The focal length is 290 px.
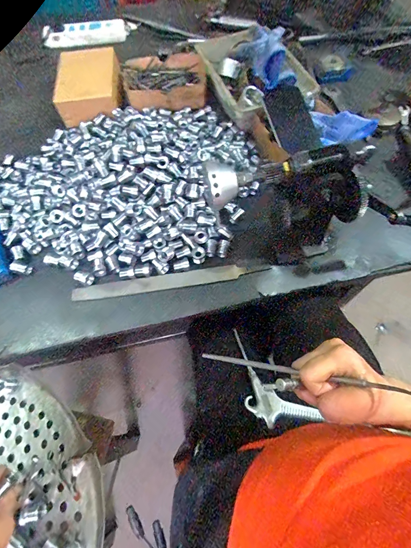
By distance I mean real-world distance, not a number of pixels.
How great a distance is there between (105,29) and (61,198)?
1.901 feet

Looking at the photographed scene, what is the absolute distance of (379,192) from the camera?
0.532 metres

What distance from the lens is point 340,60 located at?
654mm

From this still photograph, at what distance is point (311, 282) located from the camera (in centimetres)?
46.0

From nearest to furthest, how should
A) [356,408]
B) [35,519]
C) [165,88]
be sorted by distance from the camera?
[356,408]
[35,519]
[165,88]

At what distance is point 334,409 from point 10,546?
40.5 centimetres

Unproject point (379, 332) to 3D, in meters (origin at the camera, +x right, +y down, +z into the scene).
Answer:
(0.634, 0.210, 1.061)

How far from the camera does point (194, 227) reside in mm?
453

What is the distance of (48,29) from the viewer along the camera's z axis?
2.374 feet

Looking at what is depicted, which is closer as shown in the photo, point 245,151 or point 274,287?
point 274,287

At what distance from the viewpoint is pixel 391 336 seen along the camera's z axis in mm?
1052

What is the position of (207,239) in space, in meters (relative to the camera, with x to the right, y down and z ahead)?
(0.003, -0.055, 0.451)

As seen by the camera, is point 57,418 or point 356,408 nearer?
point 356,408

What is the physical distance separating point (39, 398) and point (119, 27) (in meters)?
0.881

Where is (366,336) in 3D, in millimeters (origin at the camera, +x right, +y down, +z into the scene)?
(601, 233, 1085)

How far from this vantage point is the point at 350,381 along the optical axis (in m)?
0.267

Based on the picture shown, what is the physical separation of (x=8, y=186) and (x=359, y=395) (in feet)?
2.031

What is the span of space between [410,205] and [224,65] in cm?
46.5

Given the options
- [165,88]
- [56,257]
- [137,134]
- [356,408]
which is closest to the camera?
[356,408]

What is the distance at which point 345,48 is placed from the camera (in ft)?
2.047

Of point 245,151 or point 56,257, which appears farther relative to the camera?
point 245,151

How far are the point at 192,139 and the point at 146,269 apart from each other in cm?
27.0

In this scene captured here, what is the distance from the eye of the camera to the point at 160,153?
18.91 inches
